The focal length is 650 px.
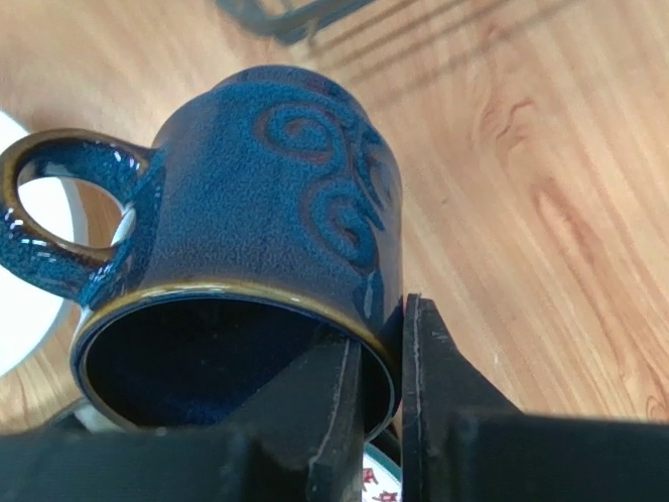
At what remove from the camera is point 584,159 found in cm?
32.4

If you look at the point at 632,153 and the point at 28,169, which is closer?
the point at 28,169

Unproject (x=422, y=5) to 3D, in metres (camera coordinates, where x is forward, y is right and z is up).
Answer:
(0.316, 0.044, 0.122)

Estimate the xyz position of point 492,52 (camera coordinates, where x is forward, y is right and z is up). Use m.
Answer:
(0.319, 0.079, 0.099)

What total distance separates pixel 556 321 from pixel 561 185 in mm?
69

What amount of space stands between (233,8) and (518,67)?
14.3cm

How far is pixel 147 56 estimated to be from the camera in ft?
1.030

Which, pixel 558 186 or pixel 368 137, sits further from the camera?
pixel 558 186

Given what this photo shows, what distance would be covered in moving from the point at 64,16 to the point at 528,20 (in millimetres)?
225

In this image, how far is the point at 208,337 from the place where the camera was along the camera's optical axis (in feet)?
0.494

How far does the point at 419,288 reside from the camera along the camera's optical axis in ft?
1.068

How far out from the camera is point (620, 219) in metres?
0.326

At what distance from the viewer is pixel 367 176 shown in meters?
0.132

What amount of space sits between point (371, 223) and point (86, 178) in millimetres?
58

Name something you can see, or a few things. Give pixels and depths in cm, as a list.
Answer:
- dark blue mug (258, 222): 11.2 cm

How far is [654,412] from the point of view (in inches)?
13.13

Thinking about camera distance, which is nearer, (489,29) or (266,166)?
(266,166)

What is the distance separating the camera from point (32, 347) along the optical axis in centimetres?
25.6
